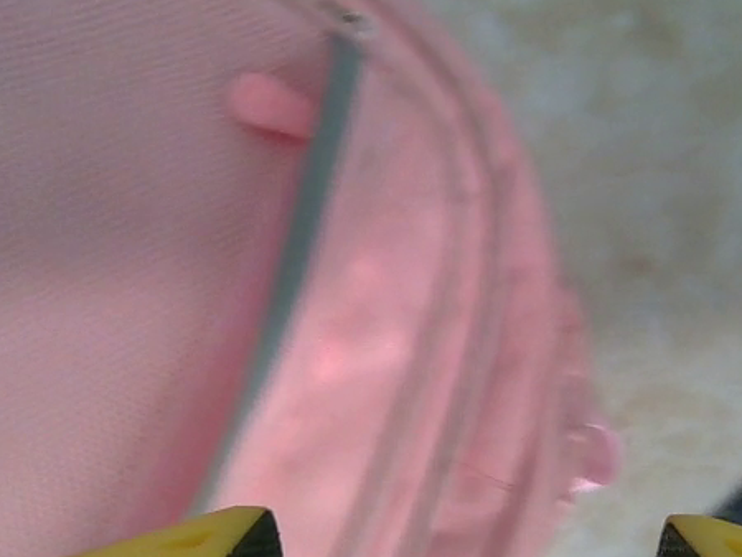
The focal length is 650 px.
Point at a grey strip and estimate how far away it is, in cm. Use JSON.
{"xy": [327, 145], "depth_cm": 17.4}
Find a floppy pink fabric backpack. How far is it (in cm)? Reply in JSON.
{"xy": [253, 276], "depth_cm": 17.1}
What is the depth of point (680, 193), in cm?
35.5
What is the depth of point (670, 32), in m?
0.359
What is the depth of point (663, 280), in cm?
34.7
